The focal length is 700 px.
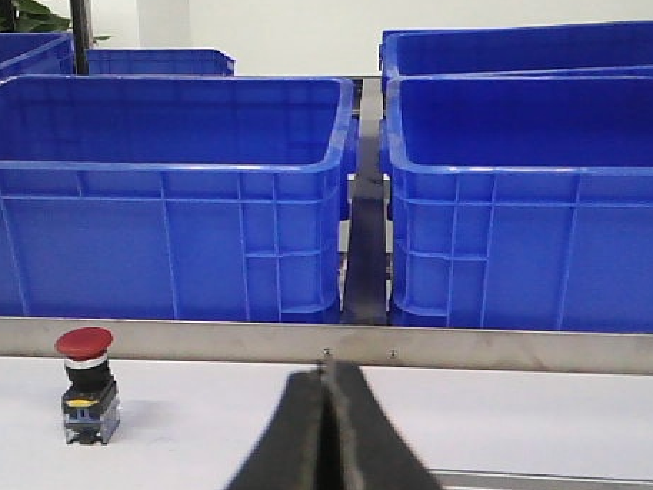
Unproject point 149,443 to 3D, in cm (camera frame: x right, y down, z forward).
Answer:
(-12.6, 14.1, 50.3)

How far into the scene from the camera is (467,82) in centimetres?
80.7

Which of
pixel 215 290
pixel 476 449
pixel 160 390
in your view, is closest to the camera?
pixel 476 449

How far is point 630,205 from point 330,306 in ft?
0.836

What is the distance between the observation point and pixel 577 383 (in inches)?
22.83

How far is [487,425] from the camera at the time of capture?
523mm

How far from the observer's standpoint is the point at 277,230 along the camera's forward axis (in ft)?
1.897

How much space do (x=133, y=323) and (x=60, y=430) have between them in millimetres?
124

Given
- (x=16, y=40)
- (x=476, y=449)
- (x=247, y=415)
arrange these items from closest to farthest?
1. (x=476, y=449)
2. (x=247, y=415)
3. (x=16, y=40)

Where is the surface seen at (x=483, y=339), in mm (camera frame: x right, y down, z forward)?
(132, 79, 597)

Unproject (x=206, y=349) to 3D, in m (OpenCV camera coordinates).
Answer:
(-0.106, 0.092, 0.623)

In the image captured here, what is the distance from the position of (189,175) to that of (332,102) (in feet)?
1.032

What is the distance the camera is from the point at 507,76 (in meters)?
0.805

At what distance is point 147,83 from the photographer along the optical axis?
839mm

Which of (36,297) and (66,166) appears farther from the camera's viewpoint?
(36,297)

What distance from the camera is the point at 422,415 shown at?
1.757ft

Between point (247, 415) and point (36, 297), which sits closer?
point (247, 415)

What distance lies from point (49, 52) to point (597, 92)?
0.769 meters

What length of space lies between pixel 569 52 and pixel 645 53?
0.108 metres

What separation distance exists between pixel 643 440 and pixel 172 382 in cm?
35.9

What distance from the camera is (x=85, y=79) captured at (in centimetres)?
84.4

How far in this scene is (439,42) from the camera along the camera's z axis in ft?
3.552

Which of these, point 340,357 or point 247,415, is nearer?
point 247,415
